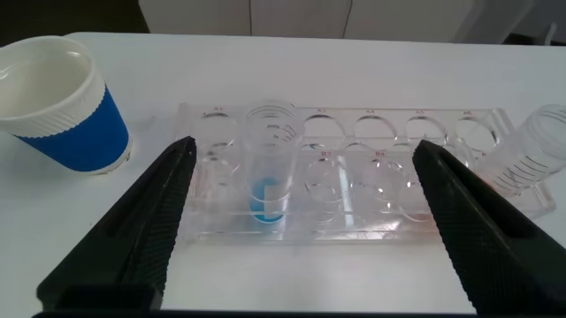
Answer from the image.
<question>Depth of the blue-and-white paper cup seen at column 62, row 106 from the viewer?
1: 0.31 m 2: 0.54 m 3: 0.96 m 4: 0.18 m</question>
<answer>4</answer>
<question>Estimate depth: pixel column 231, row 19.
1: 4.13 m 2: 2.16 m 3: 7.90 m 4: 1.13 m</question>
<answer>4</answer>
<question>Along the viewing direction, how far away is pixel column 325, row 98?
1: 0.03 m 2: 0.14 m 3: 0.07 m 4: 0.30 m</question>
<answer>4</answer>
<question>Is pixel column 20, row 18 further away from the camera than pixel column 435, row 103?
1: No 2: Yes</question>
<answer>2</answer>
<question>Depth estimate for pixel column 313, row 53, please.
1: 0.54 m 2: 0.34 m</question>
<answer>2</answer>
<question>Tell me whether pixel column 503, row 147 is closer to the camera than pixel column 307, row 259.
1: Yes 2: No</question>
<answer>1</answer>
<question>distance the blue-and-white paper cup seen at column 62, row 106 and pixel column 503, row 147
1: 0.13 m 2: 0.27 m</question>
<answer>2</answer>
